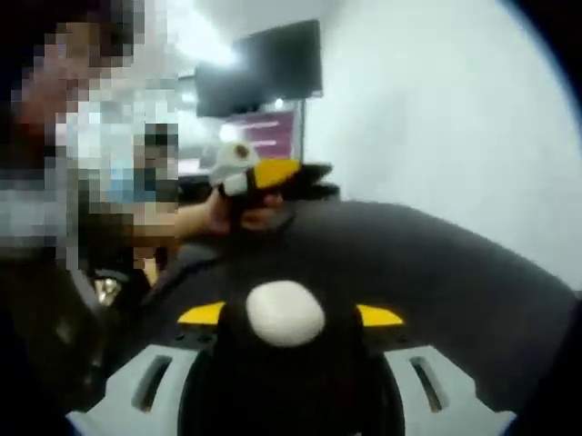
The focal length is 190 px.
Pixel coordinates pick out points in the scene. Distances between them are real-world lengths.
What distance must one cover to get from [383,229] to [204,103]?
0.962 m

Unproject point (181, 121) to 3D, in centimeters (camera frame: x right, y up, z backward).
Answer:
(-154.5, 138.0, -212.9)

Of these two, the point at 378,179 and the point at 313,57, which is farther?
the point at 378,179

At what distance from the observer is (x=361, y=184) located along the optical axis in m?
1.060

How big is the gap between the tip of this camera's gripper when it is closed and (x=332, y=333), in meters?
0.037

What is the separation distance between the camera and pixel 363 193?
41.37 inches

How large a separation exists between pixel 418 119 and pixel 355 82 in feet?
1.942

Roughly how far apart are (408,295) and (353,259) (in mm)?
98

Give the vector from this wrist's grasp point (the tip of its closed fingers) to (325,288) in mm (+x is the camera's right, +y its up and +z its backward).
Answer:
(23, -15, -57)

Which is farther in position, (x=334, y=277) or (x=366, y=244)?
(x=366, y=244)

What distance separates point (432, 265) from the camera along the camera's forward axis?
0.218 metres

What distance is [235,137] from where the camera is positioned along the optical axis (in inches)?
30.73

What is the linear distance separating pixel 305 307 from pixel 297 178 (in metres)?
0.157

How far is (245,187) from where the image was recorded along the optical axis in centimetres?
21.3

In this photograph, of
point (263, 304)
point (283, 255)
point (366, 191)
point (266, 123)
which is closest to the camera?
point (263, 304)

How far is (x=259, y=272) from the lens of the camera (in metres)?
0.213

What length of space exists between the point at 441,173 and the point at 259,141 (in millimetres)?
700

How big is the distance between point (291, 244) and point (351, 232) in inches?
5.15

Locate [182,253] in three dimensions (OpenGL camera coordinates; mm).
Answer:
(-155, -49, -239)

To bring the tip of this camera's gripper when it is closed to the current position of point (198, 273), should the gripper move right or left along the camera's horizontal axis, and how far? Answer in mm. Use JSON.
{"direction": "left", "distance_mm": 117}

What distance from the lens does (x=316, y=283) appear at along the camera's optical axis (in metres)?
0.193

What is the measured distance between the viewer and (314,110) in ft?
5.536

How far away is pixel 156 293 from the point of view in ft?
0.484

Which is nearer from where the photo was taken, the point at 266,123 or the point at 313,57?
the point at 313,57

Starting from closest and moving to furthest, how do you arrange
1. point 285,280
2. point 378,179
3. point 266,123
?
point 285,280 → point 266,123 → point 378,179

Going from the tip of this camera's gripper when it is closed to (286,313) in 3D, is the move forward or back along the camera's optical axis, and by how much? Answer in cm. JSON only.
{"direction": "back", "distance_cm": 2.1}

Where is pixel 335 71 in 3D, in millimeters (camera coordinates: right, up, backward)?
(329, 1114, -1104)
